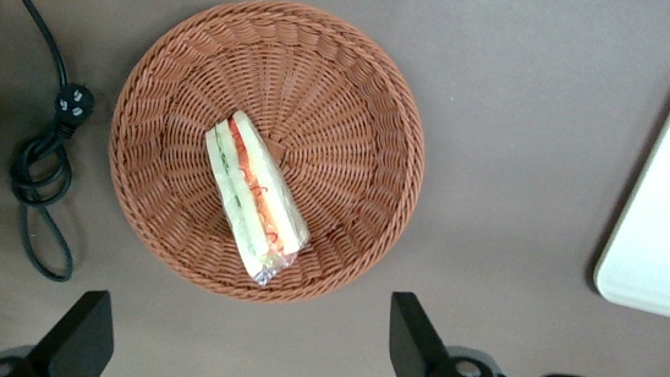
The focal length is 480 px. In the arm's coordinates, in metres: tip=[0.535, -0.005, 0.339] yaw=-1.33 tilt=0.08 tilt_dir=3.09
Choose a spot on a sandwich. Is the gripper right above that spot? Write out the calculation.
Sandwich: at (267, 222)
Going straight down, the gripper lands at: (283, 123)
Gap right in the picture: about -0.011 m
Gap up in the picture: about -0.067 m
Picture right, in the arm's axes = (cos(yaw), sin(yaw)) = (cos(-1.33), sin(-1.33)) = (0.238, -0.971)
Picture up, in the arm's axes = (-sin(yaw), cos(yaw)) = (0.971, 0.238)
Move = gap right * picture right + gap up * picture up = -0.011 * (0.238, -0.971) + (-0.067) * (0.971, 0.238) = (-0.068, -0.005) m
New position = tip + move = (0.535, -0.005) + (-0.068, -0.005) = (0.467, -0.010) m
Length of the move = sqrt((-0.068)^2 + (-0.005)^2) = 0.068 m
Lined up (within 0.02 m)? 0.068 >= 0.02, so no
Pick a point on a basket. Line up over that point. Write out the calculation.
Basket: at (327, 97)
Going straight down, the gripper lands at: (283, 123)
Gap right in the picture: about 0.043 m
Gap up in the picture: about 0.025 m
Picture right, in the arm's axes = (cos(yaw), sin(yaw)) = (cos(-1.33), sin(-1.33)) = (0.238, -0.971)
Picture up, in the arm's axes = (-sin(yaw), cos(yaw)) = (0.971, 0.238)
Move = gap right * picture right + gap up * picture up = 0.043 * (0.238, -0.971) + 0.025 * (0.971, 0.238) = (0.035, -0.036) m
New position = tip + move = (0.535, -0.005) + (0.035, -0.036) = (0.570, -0.041) m
Length of the move = sqrt(0.035^2 + (-0.036)^2) = 0.050 m
Lined up before moving (within 0.02 m)? 0.050 >= 0.02, so no
